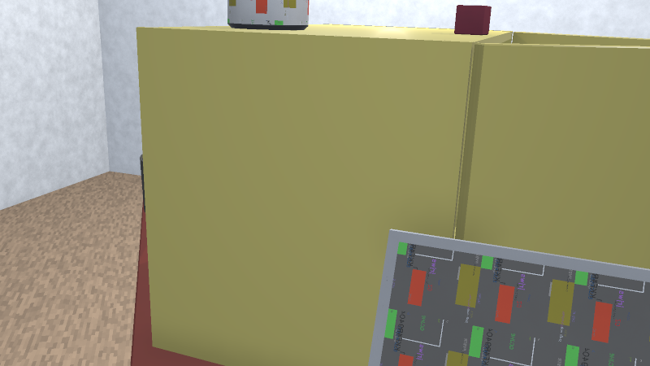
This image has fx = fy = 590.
> Quick one: depth of the surface at (435, 267)? A rough figure will do.
18 in.
> Quick one: depth of the surface at (83, 338)? A rough figure will do.
79 in.
> Quick one: depth of the can at (267, 11)? A rough figure will do.
23 in.
> Quick one: depth of the block at (472, 19)? A rough figure will do.
25 in.
> Quick one: depth of the surface at (210, 281)? A rough figure will do.
23 in.
> Quick one: depth of the surface at (522, 350)? A rough figure will do.
17 in.
> Would the surface at (368, 145) be farther from the viewpoint than the surface at (114, 249)?
No.
> Check whether the distance from the camera to the surface at (456, 321) exceeds 32 in.
No.
